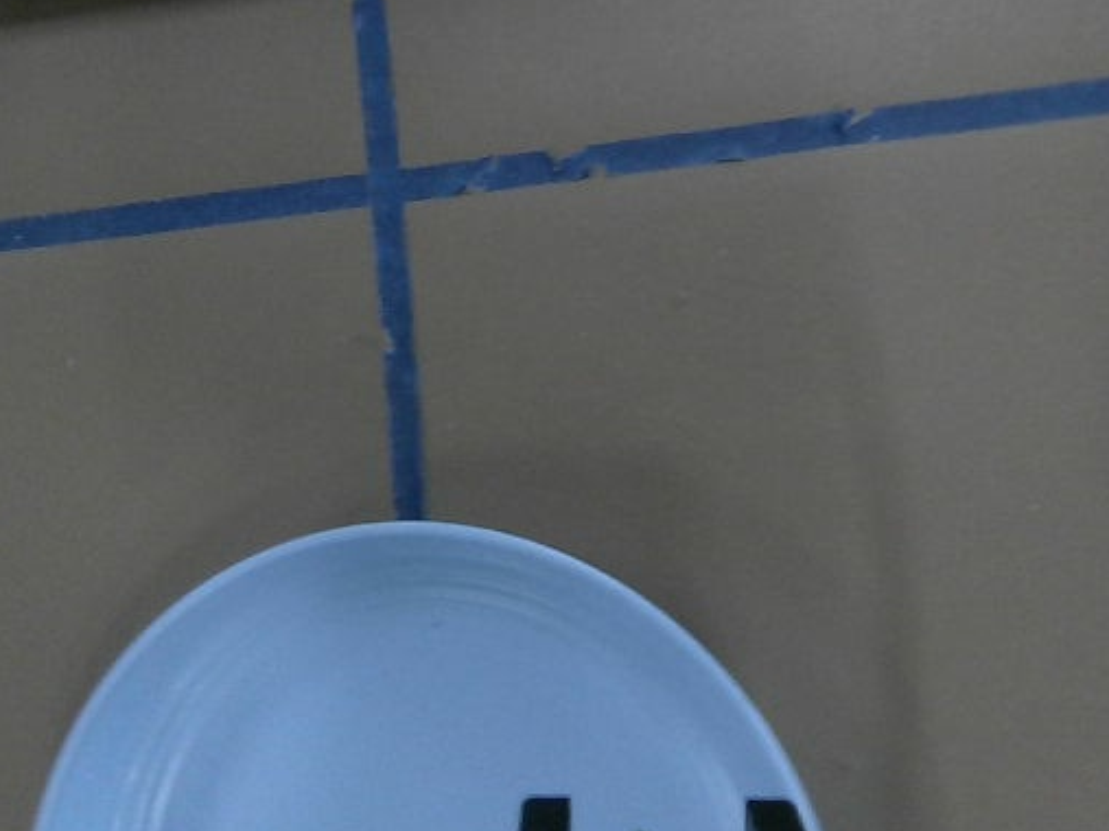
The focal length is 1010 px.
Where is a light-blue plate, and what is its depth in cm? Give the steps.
Position in the image: (379, 681)
Opposite edges: (103, 681), (731, 681)
Apparent size = 731 - 103 = 628 px
Physical size: about 16.0 cm
Depth = focal length * physical size / apparent size = 1010 * 16.0 / 628 = 25.7 cm
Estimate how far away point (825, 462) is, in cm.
26.7
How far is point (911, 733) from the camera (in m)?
0.26
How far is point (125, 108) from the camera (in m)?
0.30
